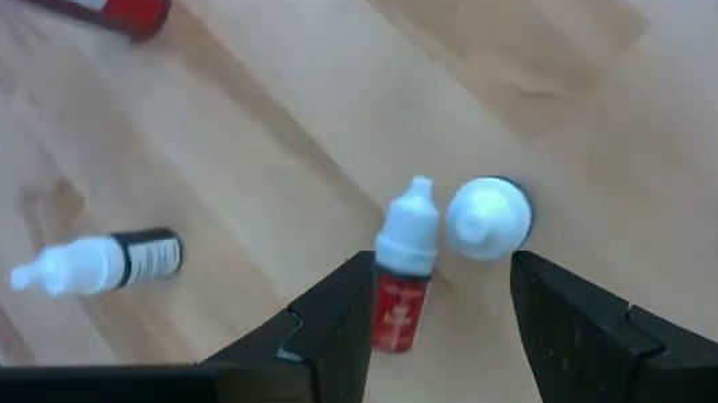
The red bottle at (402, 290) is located 0.016m from the end effector's fingertips.
